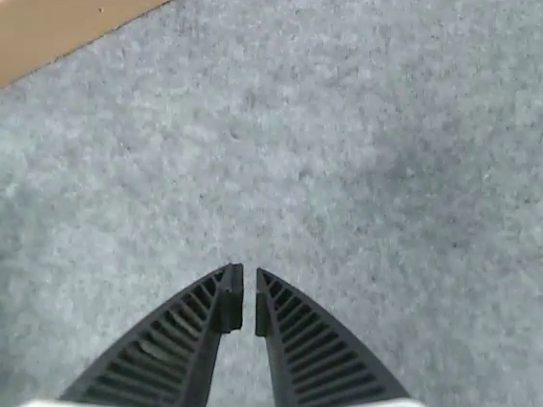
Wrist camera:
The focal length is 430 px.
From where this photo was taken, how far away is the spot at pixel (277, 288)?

12 cm

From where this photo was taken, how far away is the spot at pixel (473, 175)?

29 cm

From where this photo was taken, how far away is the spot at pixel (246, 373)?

27 cm

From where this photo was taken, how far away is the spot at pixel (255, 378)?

27 cm

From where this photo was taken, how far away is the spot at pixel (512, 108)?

29 cm

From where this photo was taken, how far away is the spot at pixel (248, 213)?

29 cm

